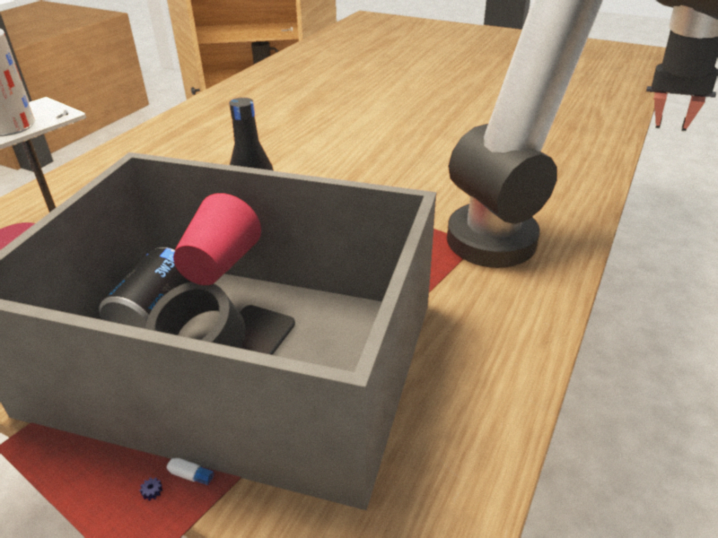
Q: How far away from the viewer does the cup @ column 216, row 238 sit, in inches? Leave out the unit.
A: 25.8
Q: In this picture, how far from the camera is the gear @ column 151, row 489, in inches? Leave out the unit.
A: 22.1
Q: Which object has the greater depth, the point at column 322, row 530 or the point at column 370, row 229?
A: point at column 370, row 229
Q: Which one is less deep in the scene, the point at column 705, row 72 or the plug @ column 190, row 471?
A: plug @ column 190, row 471
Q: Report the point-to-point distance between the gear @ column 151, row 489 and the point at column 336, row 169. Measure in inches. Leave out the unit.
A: 26.3
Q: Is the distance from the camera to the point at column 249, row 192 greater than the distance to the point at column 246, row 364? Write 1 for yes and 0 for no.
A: 1
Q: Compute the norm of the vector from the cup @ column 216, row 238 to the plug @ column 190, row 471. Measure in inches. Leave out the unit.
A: 9.5
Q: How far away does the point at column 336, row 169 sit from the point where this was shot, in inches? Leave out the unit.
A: 42.6
